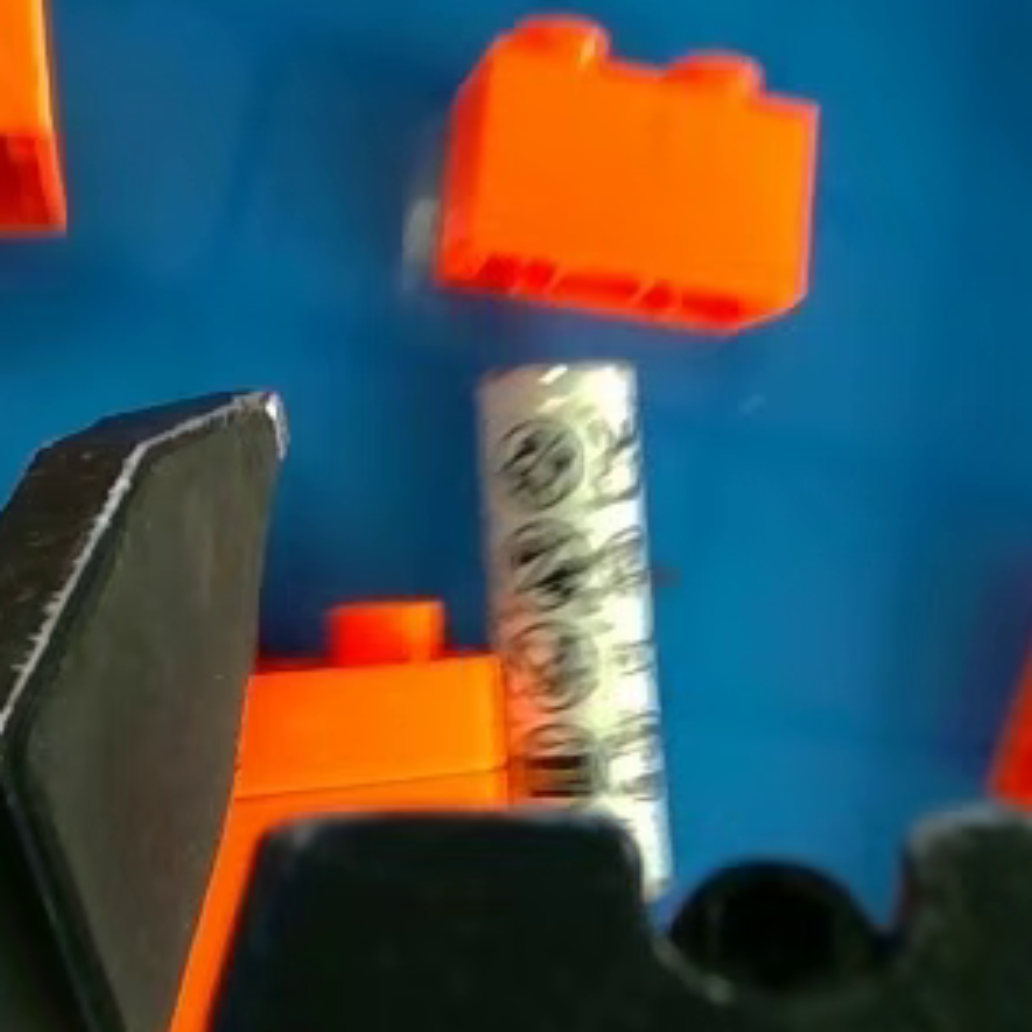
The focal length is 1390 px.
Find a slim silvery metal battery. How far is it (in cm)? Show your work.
Location: (561, 428)
Edges: (495, 637), (652, 626)
Size in the image = √((652 - 495)² + (637 - 626)²) = 157 px
True size ≈ 1.3 cm
Depth = focal length · true size / size in the image = 1390 · 1.3 / 157 = 11.5 cm
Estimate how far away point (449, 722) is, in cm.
10.3
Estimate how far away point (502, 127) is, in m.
0.114
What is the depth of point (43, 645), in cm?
6.5
